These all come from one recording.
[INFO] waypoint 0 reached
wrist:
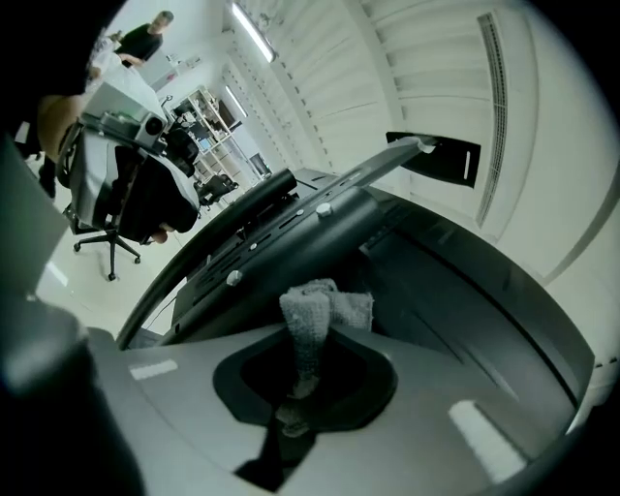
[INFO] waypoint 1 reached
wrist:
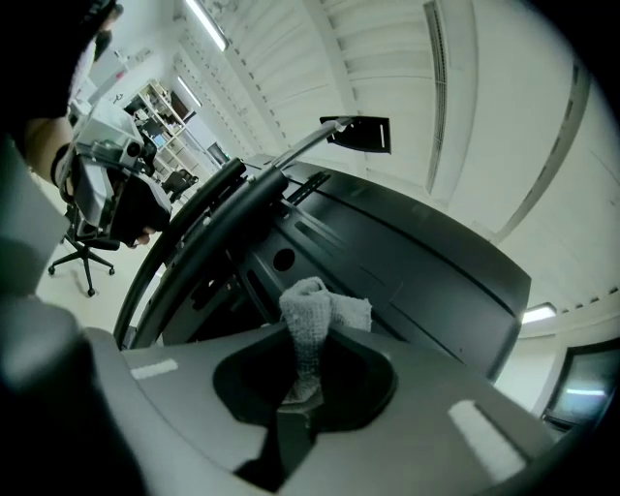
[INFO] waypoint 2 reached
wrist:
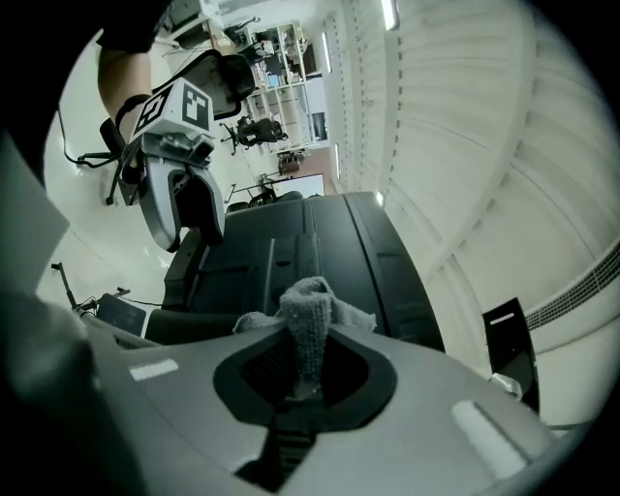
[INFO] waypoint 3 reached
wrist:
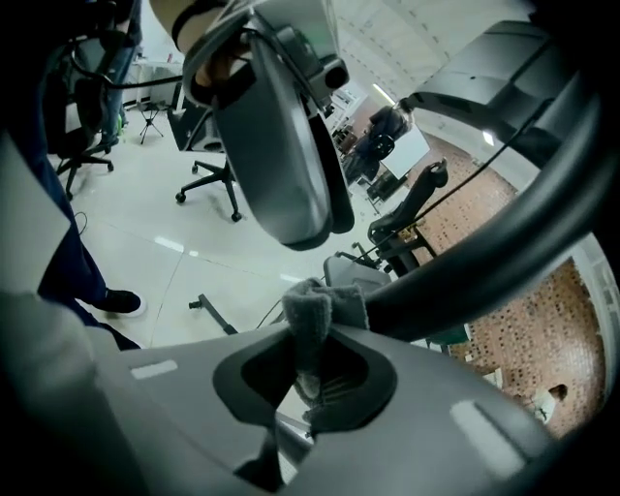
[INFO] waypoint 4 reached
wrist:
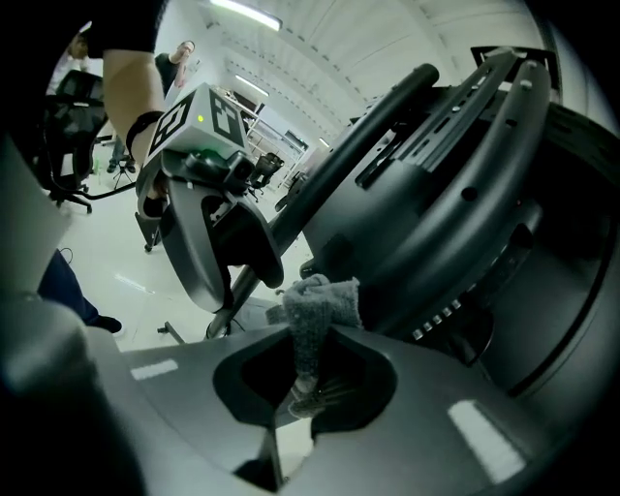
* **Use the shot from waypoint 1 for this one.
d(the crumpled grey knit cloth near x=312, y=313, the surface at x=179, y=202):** 5.354 metres.
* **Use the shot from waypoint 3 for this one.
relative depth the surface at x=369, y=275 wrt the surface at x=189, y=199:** -0.492 metres.
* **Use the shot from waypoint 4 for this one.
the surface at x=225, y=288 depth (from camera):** 0.080 metres.
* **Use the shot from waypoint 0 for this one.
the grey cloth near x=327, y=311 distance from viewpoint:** 0.081 metres.
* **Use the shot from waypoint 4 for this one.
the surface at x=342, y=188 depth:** 0.347 metres.
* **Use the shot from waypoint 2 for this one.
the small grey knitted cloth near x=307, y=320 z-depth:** 0.080 metres.
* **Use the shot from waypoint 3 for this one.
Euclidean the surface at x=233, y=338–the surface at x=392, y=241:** 1.225 metres.
